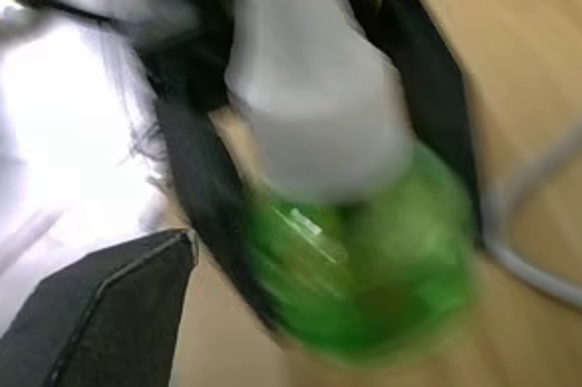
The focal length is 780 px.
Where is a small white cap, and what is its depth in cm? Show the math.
Location: (314, 90)
Edge pixels: (233, 95), (368, 42)
Span in the image = √((368 − 233)² + (95 − 42)²) = 145 px
Real span ≈ 2.6 cm
Depth = focal length × real span / span in the image = 780 × 2.6 / 145 = 14.0 cm
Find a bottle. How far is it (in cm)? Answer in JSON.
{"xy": [360, 243], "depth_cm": 15.3}
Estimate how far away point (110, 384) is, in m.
0.07
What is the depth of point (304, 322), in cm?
16.3
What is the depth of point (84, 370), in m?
0.07
